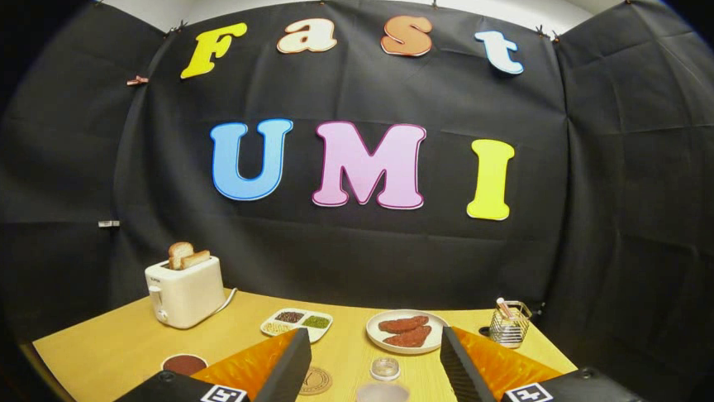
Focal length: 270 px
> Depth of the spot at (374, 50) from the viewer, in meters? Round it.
Depth: 0.86 meters.
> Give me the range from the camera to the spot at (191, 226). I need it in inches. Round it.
Estimated at 34 inches.
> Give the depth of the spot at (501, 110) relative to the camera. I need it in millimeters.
819 millimeters from the camera.
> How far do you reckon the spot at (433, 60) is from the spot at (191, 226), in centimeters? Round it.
My estimate is 112 centimeters.
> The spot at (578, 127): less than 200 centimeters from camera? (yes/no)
yes
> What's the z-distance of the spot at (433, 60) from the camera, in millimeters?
Estimated at 844 millimeters.
